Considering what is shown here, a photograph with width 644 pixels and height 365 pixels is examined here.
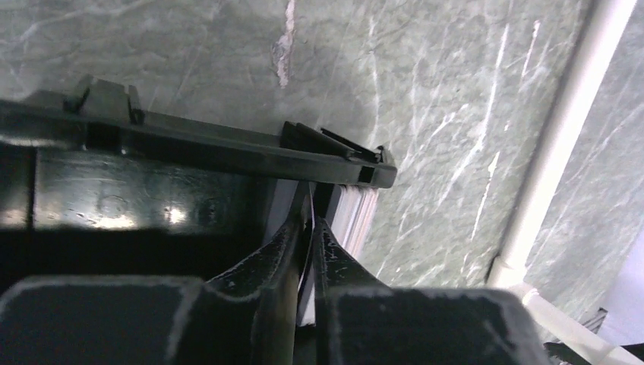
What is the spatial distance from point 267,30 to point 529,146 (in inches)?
11.67

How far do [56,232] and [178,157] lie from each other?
106mm

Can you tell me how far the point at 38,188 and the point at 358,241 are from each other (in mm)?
151

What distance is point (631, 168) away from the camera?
507 mm

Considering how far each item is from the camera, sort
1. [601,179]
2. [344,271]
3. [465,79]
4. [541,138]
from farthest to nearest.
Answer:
[601,179]
[541,138]
[465,79]
[344,271]

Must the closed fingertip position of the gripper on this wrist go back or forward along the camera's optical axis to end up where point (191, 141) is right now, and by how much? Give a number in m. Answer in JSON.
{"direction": "back", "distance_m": 0.055}

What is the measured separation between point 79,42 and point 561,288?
0.710 m

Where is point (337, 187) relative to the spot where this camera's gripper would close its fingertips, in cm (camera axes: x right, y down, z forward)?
(1.4, -1.6, 1.0)

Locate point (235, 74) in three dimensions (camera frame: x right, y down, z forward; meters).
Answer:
(-0.044, -0.057, 0.169)

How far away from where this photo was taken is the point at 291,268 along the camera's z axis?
0.311ft

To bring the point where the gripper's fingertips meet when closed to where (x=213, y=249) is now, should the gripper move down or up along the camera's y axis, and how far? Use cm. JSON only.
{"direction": "down", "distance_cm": 2.1}

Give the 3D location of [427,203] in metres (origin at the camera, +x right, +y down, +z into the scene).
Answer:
(0.093, 0.017, 0.288)

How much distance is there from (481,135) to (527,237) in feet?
0.486

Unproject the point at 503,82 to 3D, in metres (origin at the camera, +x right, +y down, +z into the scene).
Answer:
(0.155, -0.087, 0.276)

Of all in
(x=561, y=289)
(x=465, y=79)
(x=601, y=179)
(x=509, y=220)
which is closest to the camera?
(x=465, y=79)

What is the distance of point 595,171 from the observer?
443 mm

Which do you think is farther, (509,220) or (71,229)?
(509,220)

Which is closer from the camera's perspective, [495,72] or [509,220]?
[495,72]

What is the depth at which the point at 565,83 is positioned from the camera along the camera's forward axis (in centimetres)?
31.3

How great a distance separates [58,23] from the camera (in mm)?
129

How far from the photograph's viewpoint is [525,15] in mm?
258

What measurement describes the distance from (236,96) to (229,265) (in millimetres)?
102

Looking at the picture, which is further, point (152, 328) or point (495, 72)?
point (495, 72)

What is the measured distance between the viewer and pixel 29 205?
0.143 meters

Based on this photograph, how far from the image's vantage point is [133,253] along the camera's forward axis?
172 millimetres

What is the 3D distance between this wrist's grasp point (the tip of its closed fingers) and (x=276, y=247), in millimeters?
46

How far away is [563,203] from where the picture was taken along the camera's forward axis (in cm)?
43.1
